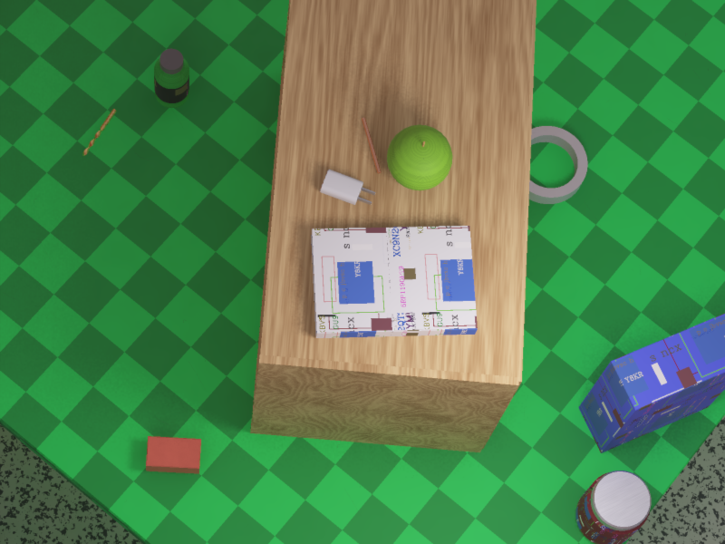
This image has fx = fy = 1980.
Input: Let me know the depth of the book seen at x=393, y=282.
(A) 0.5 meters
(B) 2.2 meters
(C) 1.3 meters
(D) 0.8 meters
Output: B
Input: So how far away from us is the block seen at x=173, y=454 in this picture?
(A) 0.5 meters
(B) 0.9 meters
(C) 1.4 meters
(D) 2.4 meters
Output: D
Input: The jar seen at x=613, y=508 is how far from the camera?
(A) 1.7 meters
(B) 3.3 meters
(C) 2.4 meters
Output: C
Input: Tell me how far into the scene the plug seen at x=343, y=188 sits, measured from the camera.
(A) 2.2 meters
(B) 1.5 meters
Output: A
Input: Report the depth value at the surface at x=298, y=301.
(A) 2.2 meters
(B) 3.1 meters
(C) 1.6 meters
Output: A
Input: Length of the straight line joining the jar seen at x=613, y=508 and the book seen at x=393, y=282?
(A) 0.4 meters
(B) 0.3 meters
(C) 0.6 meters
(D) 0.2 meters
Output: A
